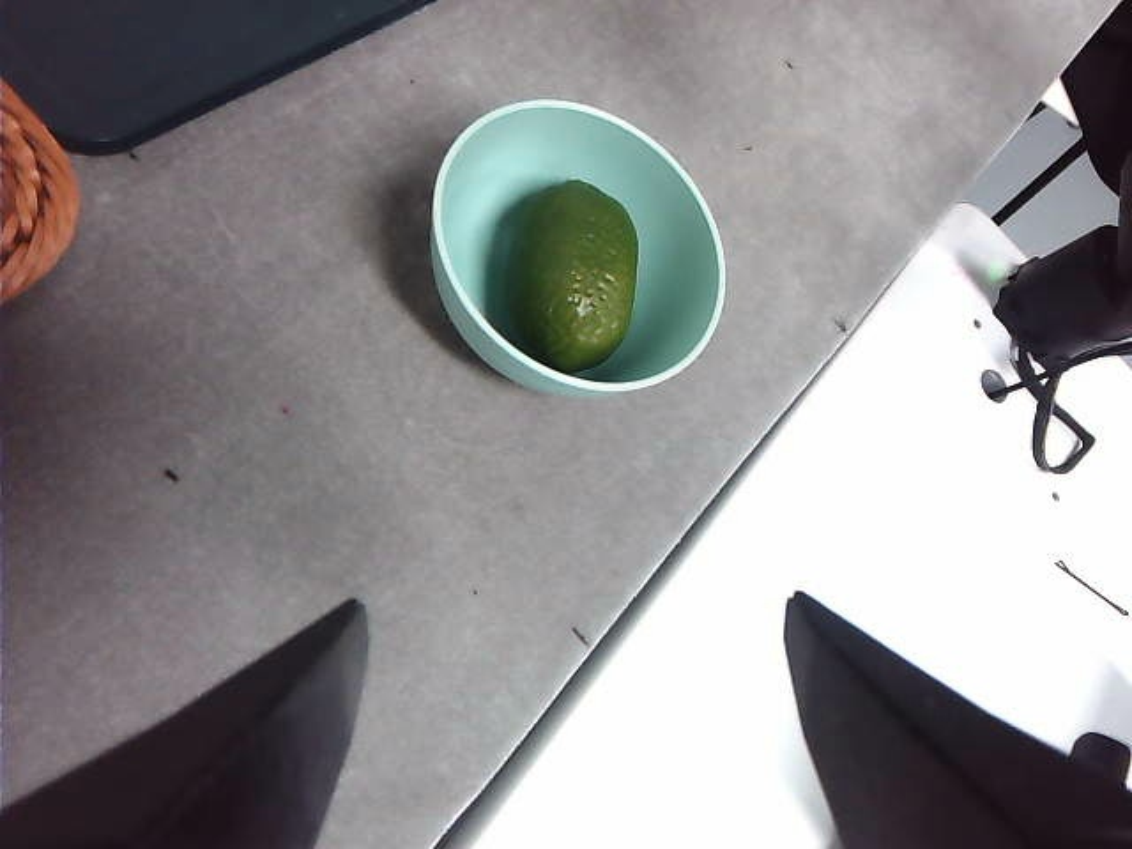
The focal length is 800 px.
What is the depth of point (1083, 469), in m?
0.466
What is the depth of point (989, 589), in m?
0.411
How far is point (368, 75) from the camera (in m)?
0.351
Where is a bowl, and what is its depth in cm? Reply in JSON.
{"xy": [464, 213], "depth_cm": 32.6}
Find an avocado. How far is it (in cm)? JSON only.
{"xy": [573, 273], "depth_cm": 30.4}
